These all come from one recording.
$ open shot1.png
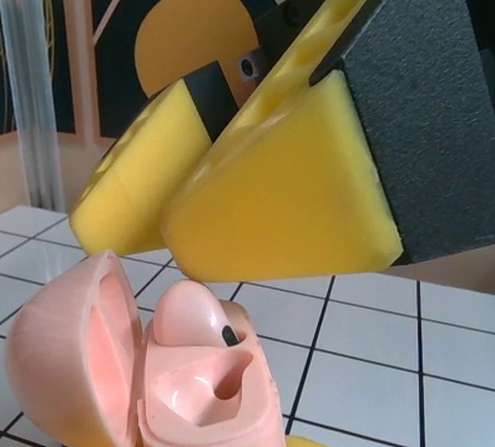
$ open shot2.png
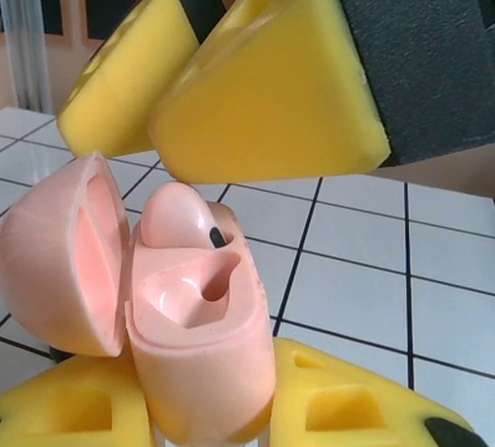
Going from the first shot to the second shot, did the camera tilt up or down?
down

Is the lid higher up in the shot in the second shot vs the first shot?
yes

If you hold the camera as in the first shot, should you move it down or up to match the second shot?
down

